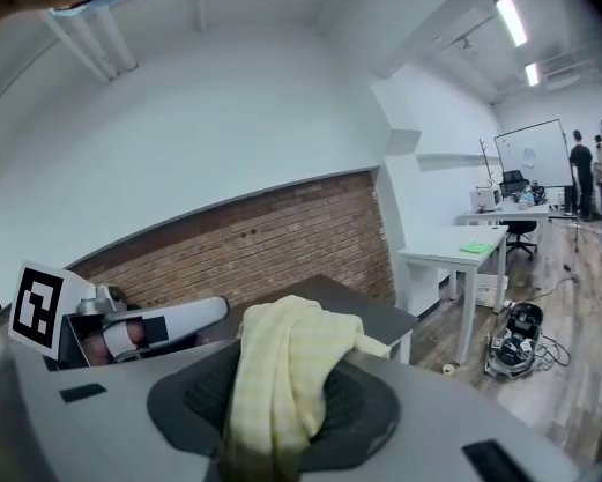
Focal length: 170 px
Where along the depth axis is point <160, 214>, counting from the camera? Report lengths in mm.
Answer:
I'd say 776 mm.
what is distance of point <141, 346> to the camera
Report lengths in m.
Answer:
Depth: 0.085 m.
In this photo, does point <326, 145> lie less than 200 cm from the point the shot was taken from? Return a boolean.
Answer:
true
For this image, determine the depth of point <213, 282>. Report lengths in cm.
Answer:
It's about 99.1 cm away.
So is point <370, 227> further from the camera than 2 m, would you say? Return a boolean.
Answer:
false
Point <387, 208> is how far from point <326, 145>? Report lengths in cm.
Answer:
Looks like 66.6 cm.
